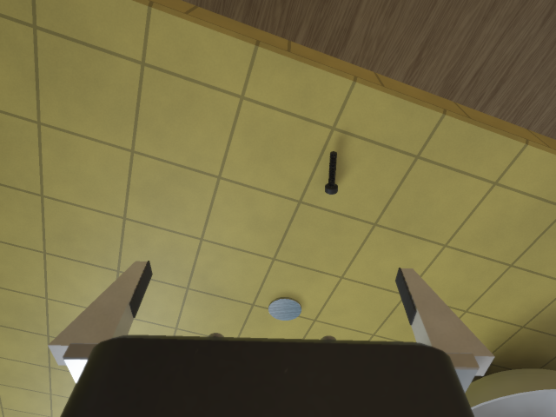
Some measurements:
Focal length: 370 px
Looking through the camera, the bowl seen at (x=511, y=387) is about 277 mm away.
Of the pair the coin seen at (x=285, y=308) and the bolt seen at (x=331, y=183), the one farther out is the coin.
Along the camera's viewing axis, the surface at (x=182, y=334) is 309 mm out.
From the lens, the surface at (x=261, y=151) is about 209 mm away.
